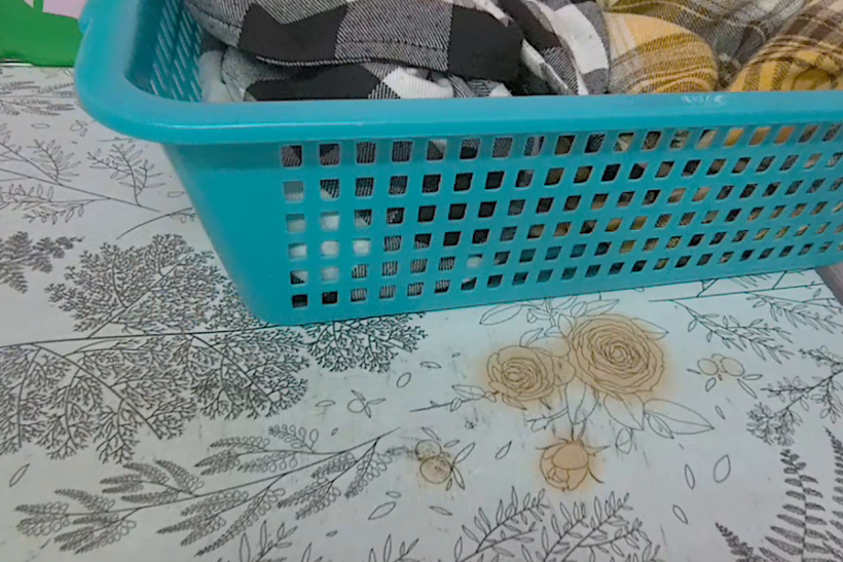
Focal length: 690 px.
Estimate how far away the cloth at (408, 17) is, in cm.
26.6
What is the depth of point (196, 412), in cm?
23.7
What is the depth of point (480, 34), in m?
0.250
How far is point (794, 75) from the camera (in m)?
0.277
